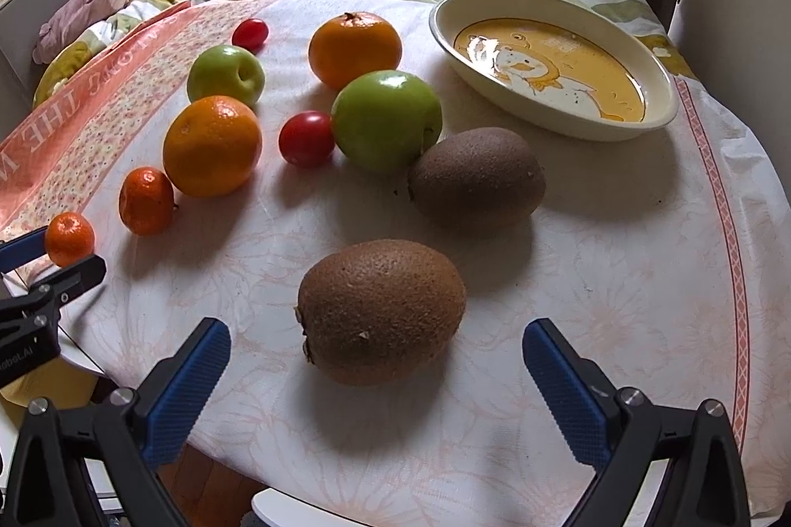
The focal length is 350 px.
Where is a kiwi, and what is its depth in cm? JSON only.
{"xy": [378, 308], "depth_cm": 10.6}
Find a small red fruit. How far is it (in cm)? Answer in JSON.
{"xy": [306, 137], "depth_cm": 17.4}
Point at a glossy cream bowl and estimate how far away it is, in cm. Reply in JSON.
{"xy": [457, 12], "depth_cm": 24.4}
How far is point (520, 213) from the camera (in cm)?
14.5
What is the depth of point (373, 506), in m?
0.099
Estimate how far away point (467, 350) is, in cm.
13.3
